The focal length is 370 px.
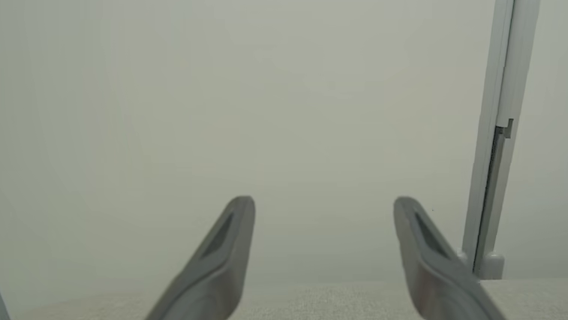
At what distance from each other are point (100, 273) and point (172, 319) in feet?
2.645

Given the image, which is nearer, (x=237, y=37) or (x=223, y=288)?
(x=223, y=288)

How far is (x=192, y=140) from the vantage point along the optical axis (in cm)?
66.7

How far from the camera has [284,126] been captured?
639mm

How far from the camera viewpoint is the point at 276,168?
0.661 meters

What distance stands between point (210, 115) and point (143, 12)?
18.4cm

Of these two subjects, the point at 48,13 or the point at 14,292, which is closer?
the point at 48,13

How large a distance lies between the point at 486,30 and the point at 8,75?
0.789 m

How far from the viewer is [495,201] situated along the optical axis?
63.1 centimetres

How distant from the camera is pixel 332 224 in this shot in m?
0.678

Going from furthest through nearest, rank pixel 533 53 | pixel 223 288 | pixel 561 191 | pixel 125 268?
pixel 125 268
pixel 561 191
pixel 533 53
pixel 223 288

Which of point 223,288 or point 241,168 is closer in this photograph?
point 223,288

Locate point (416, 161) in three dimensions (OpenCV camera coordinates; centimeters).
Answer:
(23.3, 0.2, 62.7)

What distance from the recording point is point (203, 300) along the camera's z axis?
0.073 m

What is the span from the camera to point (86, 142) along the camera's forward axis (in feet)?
2.269

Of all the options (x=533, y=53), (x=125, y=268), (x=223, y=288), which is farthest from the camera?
(x=125, y=268)

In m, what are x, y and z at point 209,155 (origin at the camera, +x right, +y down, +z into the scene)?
(-0.128, -0.007, 0.670)

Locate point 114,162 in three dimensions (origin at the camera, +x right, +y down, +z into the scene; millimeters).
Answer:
(-298, 7, 696)

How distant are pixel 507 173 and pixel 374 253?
0.938 feet

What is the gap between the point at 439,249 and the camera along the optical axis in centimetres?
8.1

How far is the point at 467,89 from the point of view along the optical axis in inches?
22.96

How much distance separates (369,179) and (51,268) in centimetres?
65.8

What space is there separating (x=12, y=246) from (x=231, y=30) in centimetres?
61.3
